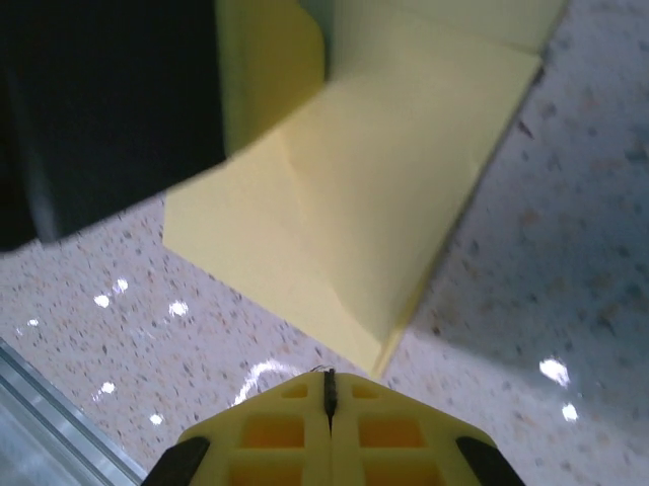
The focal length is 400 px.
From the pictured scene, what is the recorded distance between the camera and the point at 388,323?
4.47 inches

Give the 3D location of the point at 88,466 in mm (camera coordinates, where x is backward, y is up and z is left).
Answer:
(-245, -137, 148)

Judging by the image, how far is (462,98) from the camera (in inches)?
3.45

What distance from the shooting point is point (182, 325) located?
0.525 feet

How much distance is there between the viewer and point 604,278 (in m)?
0.085

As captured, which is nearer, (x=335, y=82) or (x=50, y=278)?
(x=335, y=82)

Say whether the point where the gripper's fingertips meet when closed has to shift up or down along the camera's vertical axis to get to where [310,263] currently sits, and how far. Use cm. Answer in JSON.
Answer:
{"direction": "up", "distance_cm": 3.0}

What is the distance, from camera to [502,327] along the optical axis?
0.098 meters

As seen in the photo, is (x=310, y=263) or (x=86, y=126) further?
(x=310, y=263)

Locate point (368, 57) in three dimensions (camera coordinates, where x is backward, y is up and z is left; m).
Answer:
(-0.095, 0.046, -0.010)

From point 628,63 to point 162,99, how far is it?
84 mm

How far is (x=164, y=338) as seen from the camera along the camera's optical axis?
0.552ft

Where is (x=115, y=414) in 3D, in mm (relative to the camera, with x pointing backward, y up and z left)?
(-211, -90, 113)

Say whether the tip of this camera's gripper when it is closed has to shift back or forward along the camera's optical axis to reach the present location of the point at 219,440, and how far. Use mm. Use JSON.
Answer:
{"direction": "back", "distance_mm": 31}

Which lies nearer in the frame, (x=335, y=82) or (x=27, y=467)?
(x=335, y=82)

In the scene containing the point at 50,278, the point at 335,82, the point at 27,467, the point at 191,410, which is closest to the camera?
the point at 335,82

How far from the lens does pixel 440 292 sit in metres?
0.103

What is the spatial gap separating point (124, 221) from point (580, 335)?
0.158m

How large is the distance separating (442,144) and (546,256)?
1.36 inches

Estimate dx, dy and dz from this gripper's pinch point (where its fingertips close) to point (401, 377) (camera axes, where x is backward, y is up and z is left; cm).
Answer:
(-2.4, -0.4, -2.1)

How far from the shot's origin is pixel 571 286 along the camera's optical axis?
88 millimetres

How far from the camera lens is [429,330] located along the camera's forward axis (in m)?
0.108

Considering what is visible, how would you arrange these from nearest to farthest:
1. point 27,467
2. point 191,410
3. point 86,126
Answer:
point 86,126
point 191,410
point 27,467

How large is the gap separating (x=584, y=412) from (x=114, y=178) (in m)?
0.114

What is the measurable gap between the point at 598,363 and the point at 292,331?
85 millimetres

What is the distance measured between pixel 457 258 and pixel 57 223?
85 mm

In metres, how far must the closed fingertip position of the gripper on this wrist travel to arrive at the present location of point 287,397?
0.019
